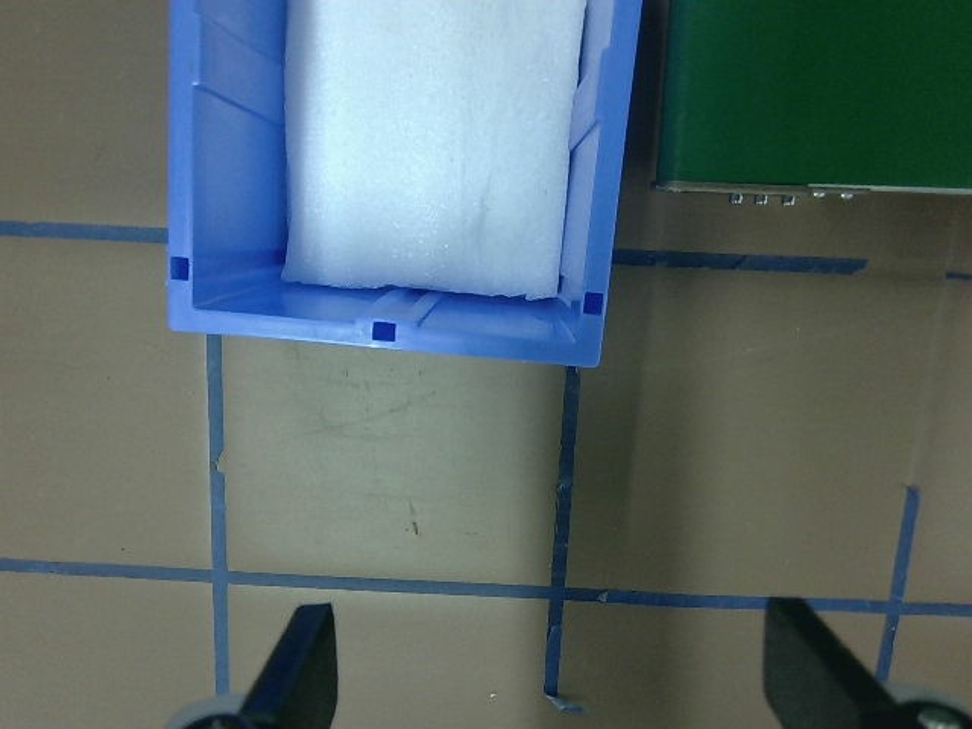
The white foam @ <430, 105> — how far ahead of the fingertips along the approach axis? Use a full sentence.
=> Moving straight along its axis, the tool tip reaches the level of the white foam @ <430, 105> after 0.265 metres.
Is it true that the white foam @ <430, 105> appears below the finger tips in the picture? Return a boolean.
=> False.
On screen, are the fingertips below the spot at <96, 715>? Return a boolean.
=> False.
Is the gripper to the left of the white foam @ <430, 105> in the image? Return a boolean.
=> False
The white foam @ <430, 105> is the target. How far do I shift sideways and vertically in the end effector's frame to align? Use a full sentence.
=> To center the white foam @ <430, 105> on the tool axis, the gripper moves 0.049 metres left and 0.179 metres up.
